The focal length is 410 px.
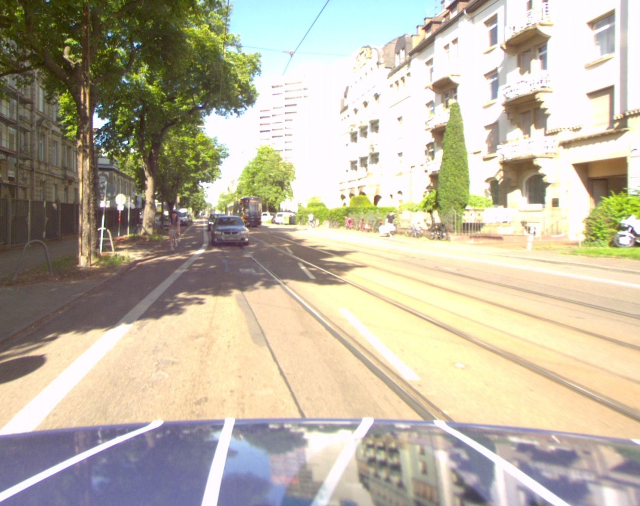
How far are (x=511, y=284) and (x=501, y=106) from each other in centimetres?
2144

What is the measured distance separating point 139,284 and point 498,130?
87.5ft

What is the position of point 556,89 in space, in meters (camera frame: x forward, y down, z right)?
(23.96, -8.71, 11.89)

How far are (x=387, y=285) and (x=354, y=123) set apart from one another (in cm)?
4284

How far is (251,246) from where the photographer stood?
63.6 ft

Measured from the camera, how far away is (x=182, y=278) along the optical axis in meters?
10.1

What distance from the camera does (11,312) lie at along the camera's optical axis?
6160 mm

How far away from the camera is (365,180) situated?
1743 inches

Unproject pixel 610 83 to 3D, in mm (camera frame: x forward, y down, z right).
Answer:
(21753, -7976, 12989)

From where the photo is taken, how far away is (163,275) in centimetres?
1058

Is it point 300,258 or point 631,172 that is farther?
point 631,172

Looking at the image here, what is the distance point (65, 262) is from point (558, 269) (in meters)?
14.7

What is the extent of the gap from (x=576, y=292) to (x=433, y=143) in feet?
93.7

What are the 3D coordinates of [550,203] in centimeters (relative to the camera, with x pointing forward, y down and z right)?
(2492, -281, 1175)

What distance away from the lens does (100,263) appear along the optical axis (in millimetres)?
10493

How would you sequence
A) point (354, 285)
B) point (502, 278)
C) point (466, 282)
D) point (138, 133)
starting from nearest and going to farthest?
point (354, 285) → point (466, 282) → point (502, 278) → point (138, 133)

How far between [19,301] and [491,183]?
29.4 meters

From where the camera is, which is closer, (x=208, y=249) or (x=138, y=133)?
(x=208, y=249)

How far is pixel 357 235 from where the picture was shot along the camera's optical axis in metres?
29.6

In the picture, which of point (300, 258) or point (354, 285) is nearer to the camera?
point (354, 285)

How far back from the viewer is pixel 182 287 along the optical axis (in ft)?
29.2

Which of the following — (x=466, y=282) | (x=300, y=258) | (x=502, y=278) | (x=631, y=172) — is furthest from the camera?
(x=631, y=172)

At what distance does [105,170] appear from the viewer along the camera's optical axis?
171 ft
